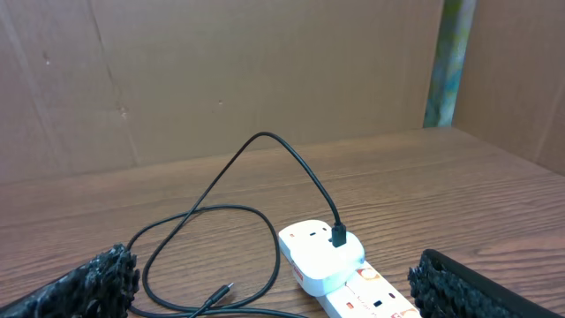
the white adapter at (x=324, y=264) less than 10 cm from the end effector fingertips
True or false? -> false
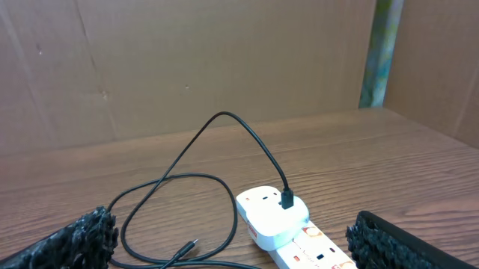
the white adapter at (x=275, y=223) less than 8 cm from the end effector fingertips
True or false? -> false
